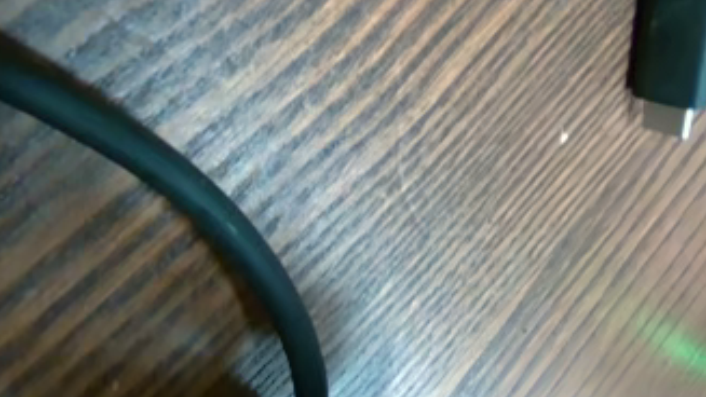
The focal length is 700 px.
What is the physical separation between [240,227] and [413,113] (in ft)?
0.089

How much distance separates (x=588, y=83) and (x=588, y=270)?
44mm

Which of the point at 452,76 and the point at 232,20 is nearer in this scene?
the point at 232,20

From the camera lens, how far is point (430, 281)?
0.350 feet

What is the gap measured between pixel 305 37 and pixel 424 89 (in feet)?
0.067

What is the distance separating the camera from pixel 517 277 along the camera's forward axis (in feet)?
0.402

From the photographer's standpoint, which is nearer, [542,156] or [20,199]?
[20,199]

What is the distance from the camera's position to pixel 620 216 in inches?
5.47

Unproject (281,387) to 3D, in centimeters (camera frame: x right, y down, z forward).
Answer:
(-1.0, 2.5, 9.5)

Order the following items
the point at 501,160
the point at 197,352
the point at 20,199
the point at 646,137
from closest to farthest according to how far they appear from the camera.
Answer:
the point at 20,199 < the point at 197,352 < the point at 501,160 < the point at 646,137

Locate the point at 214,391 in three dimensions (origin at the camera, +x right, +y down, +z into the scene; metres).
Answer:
(-0.017, 0.024, 0.087)

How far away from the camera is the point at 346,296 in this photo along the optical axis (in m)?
0.096

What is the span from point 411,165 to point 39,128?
0.156ft

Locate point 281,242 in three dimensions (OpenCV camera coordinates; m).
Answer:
(-0.008, 0.005, 0.084)

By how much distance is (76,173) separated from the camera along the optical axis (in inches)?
2.54

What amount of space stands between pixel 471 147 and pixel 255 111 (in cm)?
3.7

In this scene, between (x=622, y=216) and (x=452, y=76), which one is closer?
(x=452, y=76)

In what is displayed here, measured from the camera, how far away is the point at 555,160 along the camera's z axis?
11.5 centimetres

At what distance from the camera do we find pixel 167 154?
0.069 meters

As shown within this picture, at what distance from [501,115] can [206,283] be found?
0.160 ft

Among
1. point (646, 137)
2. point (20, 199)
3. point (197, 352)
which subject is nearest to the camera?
point (20, 199)

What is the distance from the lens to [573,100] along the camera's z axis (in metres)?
0.111

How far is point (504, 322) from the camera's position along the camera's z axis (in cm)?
12.6
